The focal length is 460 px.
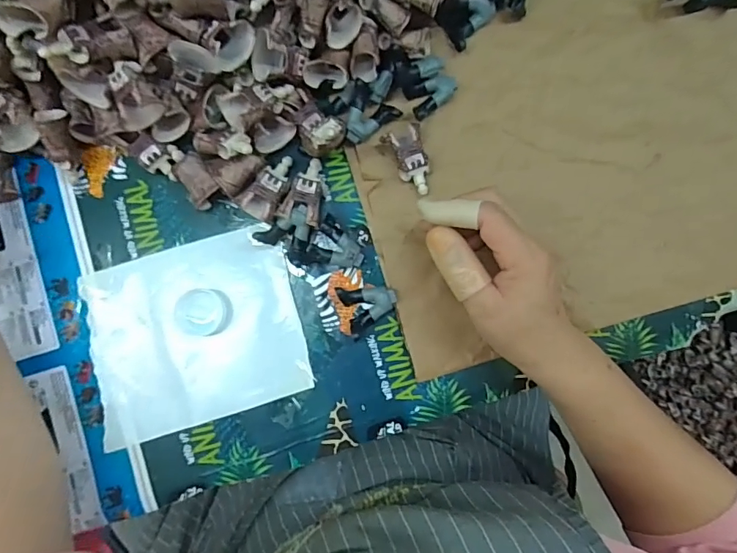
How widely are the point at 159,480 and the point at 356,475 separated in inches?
5.51

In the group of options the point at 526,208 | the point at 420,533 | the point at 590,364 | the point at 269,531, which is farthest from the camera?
the point at 269,531

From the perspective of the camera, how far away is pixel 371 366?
1.081 ft

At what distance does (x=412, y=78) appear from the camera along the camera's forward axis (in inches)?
12.39

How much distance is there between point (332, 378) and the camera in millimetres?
329

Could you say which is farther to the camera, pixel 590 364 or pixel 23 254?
pixel 23 254

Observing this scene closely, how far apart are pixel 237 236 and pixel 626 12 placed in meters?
0.333

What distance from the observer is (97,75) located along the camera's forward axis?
0.296 metres

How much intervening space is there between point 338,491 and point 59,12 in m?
0.363

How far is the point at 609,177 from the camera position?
32.0cm

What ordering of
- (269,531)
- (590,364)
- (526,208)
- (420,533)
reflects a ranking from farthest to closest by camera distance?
(269,531)
(526,208)
(590,364)
(420,533)

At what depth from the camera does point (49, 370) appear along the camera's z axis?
33.4 cm

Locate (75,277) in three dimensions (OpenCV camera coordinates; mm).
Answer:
(-203, 0, 335)

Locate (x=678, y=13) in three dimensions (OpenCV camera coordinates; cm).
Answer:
(23.8, -20.2, 33.2)

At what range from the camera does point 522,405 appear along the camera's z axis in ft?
1.475

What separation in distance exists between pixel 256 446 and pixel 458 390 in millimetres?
143

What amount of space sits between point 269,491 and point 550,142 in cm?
35.3

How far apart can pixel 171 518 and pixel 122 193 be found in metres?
0.295

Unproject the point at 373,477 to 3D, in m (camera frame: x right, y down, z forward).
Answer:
(0.005, 0.156, 0.367)

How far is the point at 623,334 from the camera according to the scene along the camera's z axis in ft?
1.073

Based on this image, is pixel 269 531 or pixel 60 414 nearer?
pixel 60 414

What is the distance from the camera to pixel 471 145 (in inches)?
13.13

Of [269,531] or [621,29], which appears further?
[269,531]
